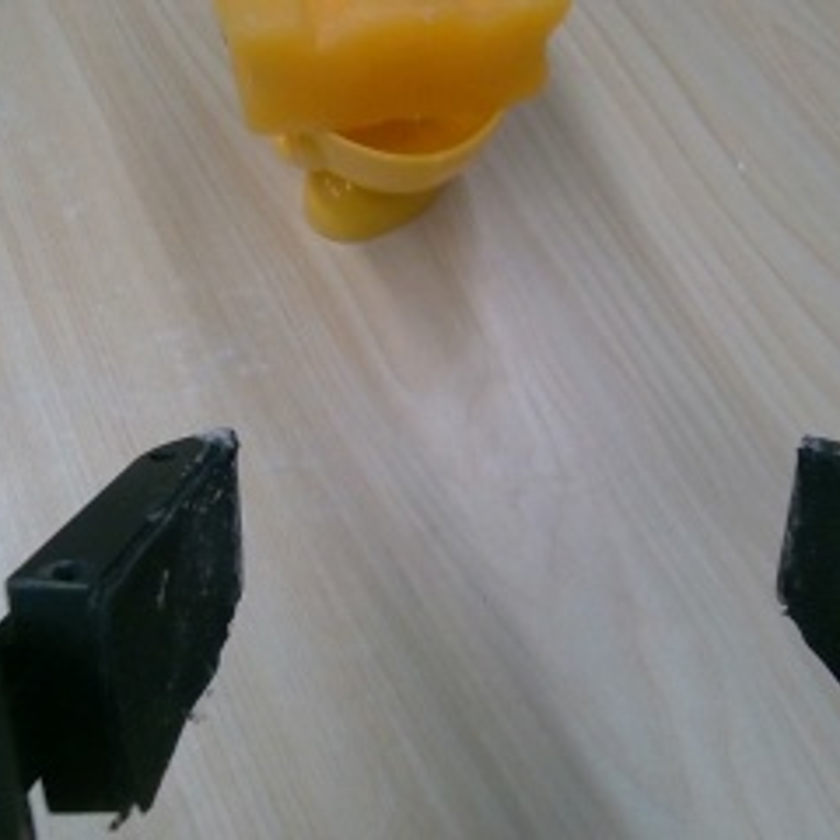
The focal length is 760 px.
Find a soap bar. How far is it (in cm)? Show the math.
Position in the image: (341, 61)
Edges: (232, 66), (544, 66)
Apparent span = 544 − 232 = 312 px
Actual span ≈ 6.7 cm
Distance from the camera = focal length × actual span / apparent span = 760 × 6.7 / 312 = 16.3 cm
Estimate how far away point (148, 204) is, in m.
0.228
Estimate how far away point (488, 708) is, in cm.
18.4
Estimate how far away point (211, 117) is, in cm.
24.2
